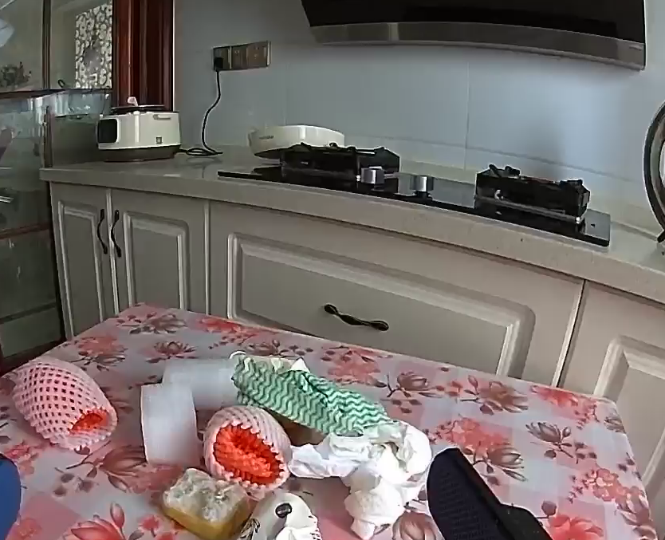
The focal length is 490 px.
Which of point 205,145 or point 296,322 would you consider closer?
point 296,322

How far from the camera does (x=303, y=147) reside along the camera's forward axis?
43.83 inches

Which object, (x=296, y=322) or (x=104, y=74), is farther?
(x=104, y=74)

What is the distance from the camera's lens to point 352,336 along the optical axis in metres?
0.879

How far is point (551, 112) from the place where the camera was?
1.112 metres

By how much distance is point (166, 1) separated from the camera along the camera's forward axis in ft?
5.487

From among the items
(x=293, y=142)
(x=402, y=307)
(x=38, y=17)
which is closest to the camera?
(x=402, y=307)

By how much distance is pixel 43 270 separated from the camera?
1.614 metres

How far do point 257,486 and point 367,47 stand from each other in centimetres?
127.8

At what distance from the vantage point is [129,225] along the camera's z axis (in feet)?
3.887

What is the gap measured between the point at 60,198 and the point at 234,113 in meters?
0.663

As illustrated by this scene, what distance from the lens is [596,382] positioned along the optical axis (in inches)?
25.49

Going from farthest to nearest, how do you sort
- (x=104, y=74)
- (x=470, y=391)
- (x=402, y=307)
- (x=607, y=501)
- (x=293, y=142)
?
(x=104, y=74)
(x=293, y=142)
(x=402, y=307)
(x=470, y=391)
(x=607, y=501)

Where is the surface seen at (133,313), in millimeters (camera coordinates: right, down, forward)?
(-335, 72, 781)

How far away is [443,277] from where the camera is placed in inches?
29.94

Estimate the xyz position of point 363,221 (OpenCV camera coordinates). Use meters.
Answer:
(0.052, -0.078, 0.790)

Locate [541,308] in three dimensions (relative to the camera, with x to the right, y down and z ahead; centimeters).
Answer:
(31.2, 4.8, 68.0)

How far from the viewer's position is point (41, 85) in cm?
145.0

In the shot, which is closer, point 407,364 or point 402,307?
point 407,364

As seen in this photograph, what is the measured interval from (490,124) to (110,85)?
139.9 cm

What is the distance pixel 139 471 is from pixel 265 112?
1.378m

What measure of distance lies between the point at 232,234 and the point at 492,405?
24.31 inches

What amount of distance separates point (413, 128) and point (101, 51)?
1.224 metres
